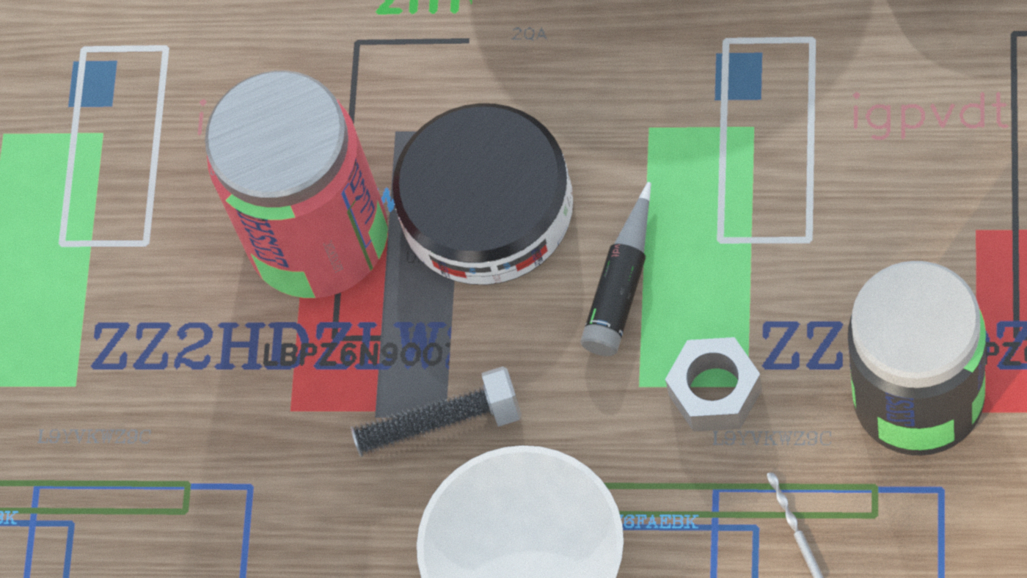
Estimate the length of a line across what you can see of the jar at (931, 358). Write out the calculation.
Real size ≈ 6.0 cm
Endpoints: (849, 358), (984, 358)
Apparent size = 984 - 849 = 135 px
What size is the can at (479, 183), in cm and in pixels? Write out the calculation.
Real size ≈ 8.8 cm
Endpoints: (456, 108), (509, 280)
Apparent size = sqrt((509 - 456)^2 + (280 - 108)^2) = 180 px
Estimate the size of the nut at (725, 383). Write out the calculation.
Real size ≈ 4.4 cm
Endpoints: (666, 387), (760, 381)
Apparent size = sqrt((760 - 666)^2 + (387 - 381)^2) = 94 px
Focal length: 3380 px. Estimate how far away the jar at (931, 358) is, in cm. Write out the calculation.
Distance = focal length * real size / apparent size = 3380 * 6.0 / 135 = 150.2 cm
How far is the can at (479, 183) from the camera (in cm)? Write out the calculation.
Distance = focal length * real size / apparent size = 3380 * 8.8 / 180 = 165.2 cm
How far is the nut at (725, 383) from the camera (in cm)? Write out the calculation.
Distance = focal length * real size / apparent size = 3380 * 4.4 / 94 = 158.2 cm
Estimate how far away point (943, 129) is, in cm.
164.4
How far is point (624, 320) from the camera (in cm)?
161.1
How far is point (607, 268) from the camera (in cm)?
161.8
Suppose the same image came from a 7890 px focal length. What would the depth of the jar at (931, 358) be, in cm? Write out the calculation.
Distance = focal length * real size / apparent size = 7890 * 6.0 / 135 = 350.7 cm
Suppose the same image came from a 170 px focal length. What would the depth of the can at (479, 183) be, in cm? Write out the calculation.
Distance = focal length * real size / apparent size = 170 * 8.8 / 180 = 8.3 cm
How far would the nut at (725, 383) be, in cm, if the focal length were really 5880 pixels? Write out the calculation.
Distance = focal length * real size / apparent size = 5880 * 4.4 / 94 = 275.2 cm
